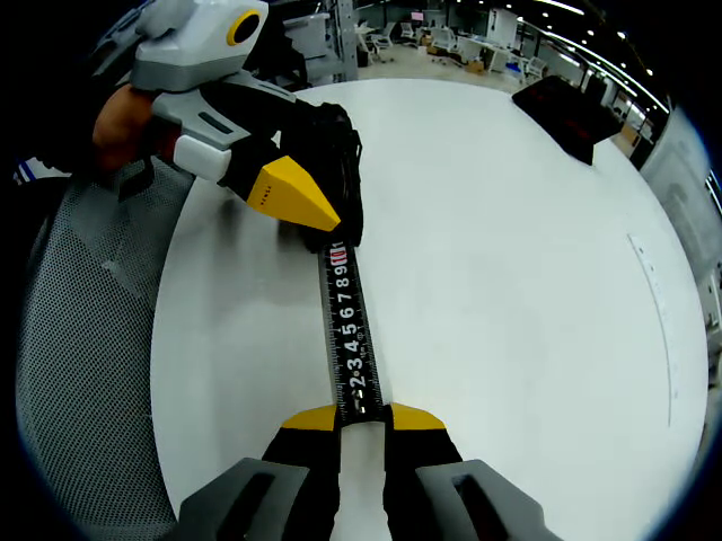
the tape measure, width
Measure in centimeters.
about 2.4 centimetres

